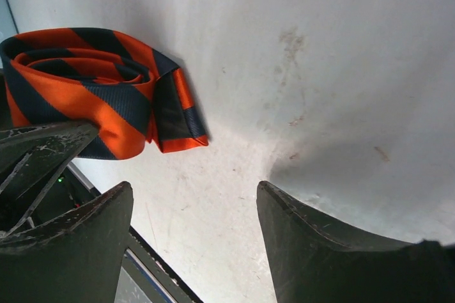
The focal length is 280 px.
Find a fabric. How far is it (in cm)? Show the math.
Location: (85, 73)
Opposite edges: (9, 105), (184, 79)
Size in the image = √((184 − 9)² + (105 − 79)²) = 177 px
Real size ≈ 10.1 cm
Depth = focal length × real size / size in the image = 280 × 10.1 / 177 = 16.0 cm
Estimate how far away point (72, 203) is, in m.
0.419
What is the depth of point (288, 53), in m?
0.115
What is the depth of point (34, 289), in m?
0.061
